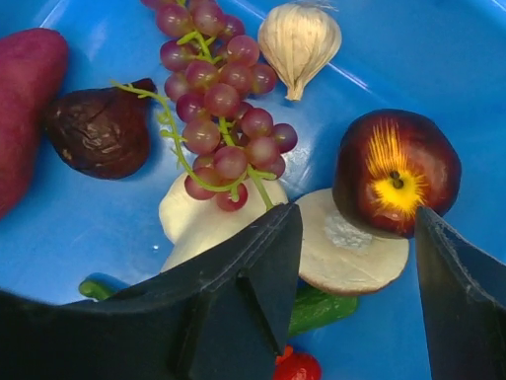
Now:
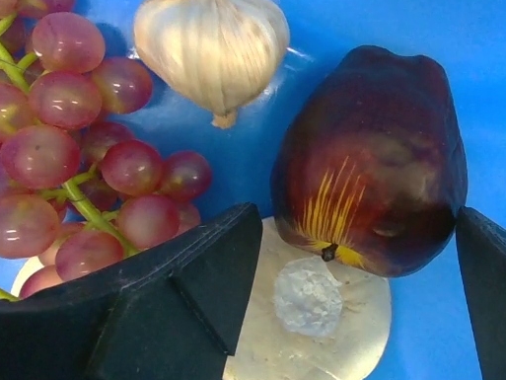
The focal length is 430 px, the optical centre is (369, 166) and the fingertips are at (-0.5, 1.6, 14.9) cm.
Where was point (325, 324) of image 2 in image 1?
[361, 245]
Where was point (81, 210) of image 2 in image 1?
[226, 141]
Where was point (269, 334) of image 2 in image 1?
[323, 245]
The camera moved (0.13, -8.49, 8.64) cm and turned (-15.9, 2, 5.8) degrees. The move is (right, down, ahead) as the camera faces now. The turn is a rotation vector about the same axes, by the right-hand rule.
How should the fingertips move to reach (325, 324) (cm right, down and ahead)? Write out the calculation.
Same point in image 1: (361, 245)
Lens distortion: small
Corrected for the turn = (361, 245) rotated by (15.9, -2, -5.8) degrees = (348, 126)
Shift in y = 126 - 324 = -198 px
Pixels from centre = 126 - 166 = -40 px
Depth = (focal length * move down - pixels from centre * move ahead) / shift = (430 * (-8.49) - (-40) * 8.64) / (-198) = (-3650.7 - (-345.6)) / (-198) = -3305.1 / (-198) = 16.7 cm
Right of the camera = (x - centre x) * depth / focal length = (325 - 369) * 16.7 / 430 = -1.7 cm
Down from the camera = (y - centre y) * depth / focal length = (324 - 166) * 16.7 / 430 = 6.1 cm
Offset = (right, down, depth) - fingertips = (-1.7, 6.1, 16.7) - (-0.5, 1.6, 14.9) = (-1.2, 4.5, 1.8) cm
Is that point where the fingertips would close? no
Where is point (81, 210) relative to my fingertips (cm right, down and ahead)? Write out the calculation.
Same point in image 1: (226, 141)
Lens distortion: small
Corrected for the turn = (226, 141) rotated by (15.9, -2, -5.8) degrees = (193, 32)
Shift in y = 32 - 210 = -178 px
Pixels from centre = 32 - 166 = -134 px
Depth = (focal length * move down - pixels from centre * move ahead) / shift = (430 * (-8.49) - (-134) * 8.64) / (-178) = (-3650.7 - (-1157.76)) / (-178) = -2492.94 / (-178) = 14.0 cm
Right of the camera = (x - centre x) * depth / focal length = (81 - 369) * 14.0 / 430 = -9.4 cm
Down from the camera = (y - centre y) * depth / focal length = (210 - 166) * 14.0 / 430 = 1.4 cm
Offset = (right, down, depth) - fingertips = (-9.4, 1.4, 14.0) - (-0.5, 1.6, 14.9) = (-8.9, -0.2, -0.9) cm
Is that point where the fingertips would close? no
